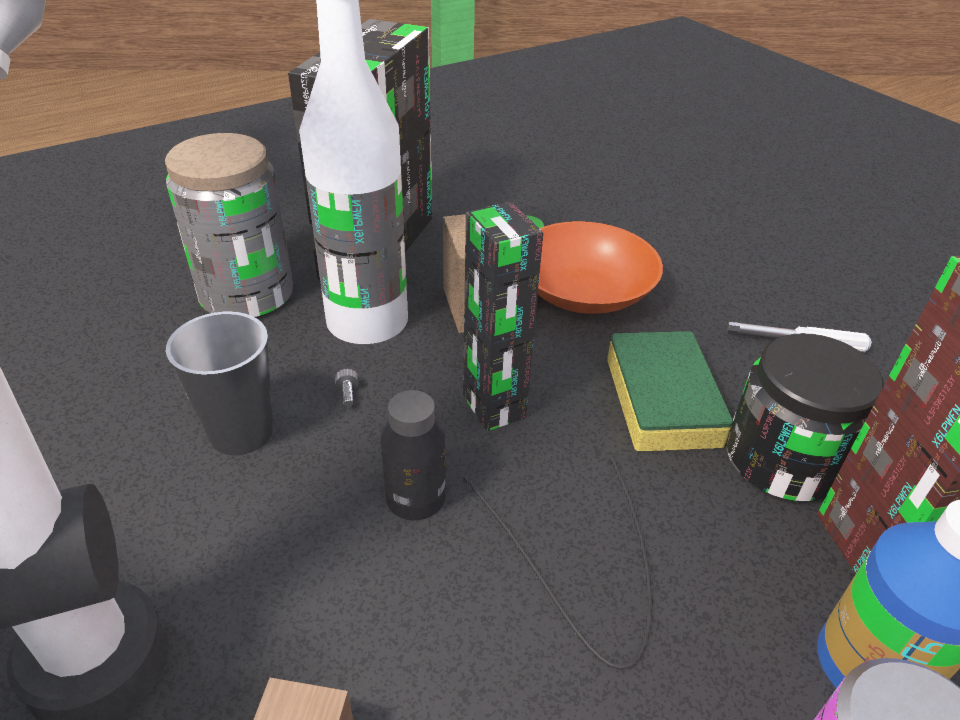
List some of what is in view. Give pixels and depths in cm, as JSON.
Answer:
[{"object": "sponge", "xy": [667, 392], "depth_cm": 59.2}, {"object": "jar", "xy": [801, 414], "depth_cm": 50.0}]

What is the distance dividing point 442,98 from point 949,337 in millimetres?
843

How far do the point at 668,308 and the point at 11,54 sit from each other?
362.1cm

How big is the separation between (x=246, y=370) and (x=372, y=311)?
0.160m

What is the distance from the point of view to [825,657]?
0.452m

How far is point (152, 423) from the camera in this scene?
0.594 meters

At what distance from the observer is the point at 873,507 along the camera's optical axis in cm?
48.0

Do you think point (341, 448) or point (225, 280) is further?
point (225, 280)

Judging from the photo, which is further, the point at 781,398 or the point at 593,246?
the point at 593,246

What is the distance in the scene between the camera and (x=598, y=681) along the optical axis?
17.56 inches

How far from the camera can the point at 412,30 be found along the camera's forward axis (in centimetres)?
69.5

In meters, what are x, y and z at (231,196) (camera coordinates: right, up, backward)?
(-0.203, 0.133, -0.611)

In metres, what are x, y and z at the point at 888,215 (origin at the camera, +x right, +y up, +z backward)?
(0.475, 0.168, -0.872)

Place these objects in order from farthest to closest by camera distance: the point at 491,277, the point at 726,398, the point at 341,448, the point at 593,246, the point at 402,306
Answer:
the point at 593,246 > the point at 402,306 > the point at 726,398 > the point at 341,448 > the point at 491,277

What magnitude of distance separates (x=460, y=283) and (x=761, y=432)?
0.275m

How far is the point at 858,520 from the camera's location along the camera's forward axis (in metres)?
0.496

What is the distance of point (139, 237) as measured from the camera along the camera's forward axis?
796 millimetres

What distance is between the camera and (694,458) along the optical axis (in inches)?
22.87
